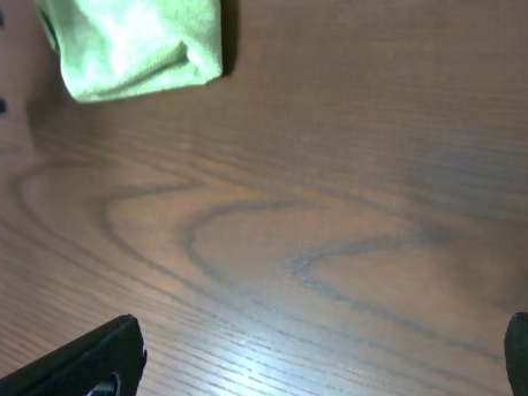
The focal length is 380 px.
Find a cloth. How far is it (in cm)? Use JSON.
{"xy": [138, 46], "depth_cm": 29.8}
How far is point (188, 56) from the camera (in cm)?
31.1
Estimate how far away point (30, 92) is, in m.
0.389
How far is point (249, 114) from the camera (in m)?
0.299
